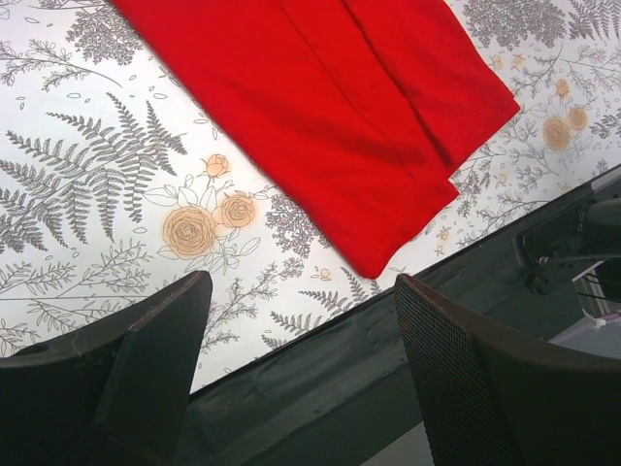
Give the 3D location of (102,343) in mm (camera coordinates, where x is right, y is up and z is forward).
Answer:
(-42, -22, 79)

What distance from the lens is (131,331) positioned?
3.41 inches

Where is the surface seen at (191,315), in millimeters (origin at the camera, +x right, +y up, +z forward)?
(-37, -26, 128)

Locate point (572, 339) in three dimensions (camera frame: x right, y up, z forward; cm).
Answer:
(29.3, -11.1, 40.8)

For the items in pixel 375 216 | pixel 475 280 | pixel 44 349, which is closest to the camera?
pixel 44 349

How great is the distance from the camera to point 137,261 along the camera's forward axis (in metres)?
0.282

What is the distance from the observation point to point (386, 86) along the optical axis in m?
0.354

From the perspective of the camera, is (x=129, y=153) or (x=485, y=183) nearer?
(x=129, y=153)

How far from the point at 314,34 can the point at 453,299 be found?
0.904 ft

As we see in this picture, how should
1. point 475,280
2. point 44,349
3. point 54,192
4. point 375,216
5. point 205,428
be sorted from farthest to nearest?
point 475,280 > point 375,216 > point 205,428 > point 54,192 > point 44,349

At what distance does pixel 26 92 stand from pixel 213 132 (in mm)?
132

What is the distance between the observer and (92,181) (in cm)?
27.6

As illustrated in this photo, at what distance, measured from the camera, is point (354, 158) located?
0.338 meters

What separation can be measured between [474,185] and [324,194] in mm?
165

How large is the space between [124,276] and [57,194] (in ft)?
0.243

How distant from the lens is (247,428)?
298 mm

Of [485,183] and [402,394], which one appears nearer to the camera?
[402,394]

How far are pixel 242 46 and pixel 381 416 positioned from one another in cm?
33.7

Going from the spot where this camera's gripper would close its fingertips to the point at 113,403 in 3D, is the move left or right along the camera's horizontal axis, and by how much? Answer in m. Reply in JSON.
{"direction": "left", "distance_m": 0.037}

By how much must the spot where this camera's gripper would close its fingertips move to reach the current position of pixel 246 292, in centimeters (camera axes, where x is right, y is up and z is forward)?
(-4.3, -2.7, 15.6)

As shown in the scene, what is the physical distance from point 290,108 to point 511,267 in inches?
10.79

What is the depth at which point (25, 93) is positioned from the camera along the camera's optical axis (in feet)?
0.874

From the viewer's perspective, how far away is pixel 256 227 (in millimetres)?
311

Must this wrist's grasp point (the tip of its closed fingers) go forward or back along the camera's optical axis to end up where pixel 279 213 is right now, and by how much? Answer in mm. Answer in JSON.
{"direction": "forward", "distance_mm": 168}

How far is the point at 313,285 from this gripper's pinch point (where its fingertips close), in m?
0.175

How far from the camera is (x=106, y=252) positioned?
27.6cm

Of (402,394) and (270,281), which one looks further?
(402,394)
